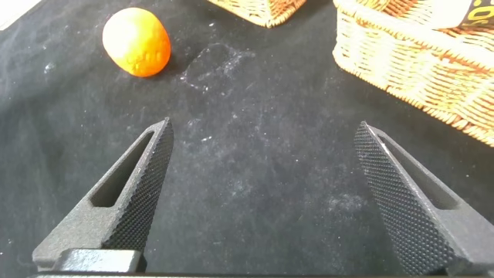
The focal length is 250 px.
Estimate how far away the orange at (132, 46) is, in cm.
29.7
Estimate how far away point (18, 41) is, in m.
0.511
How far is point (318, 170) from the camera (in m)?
0.206
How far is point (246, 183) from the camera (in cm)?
22.0
